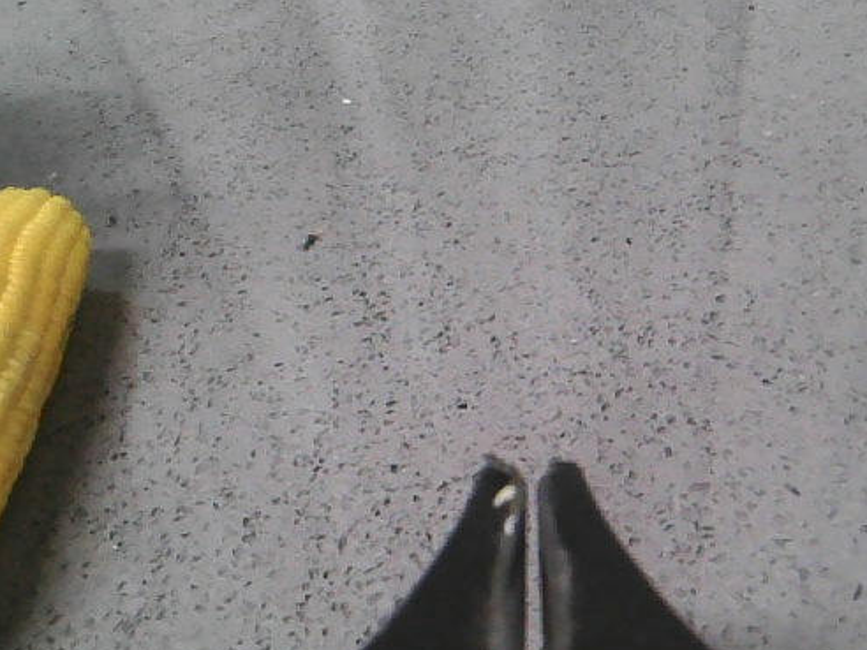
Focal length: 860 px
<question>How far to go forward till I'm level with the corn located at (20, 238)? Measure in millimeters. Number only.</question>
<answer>149</answer>
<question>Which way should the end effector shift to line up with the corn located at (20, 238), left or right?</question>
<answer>left</answer>
